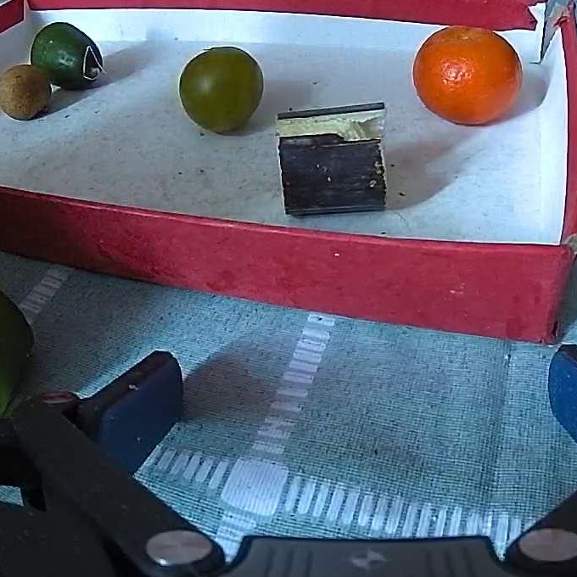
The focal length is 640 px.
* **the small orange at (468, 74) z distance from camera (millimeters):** 241
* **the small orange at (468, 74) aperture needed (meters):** 0.043
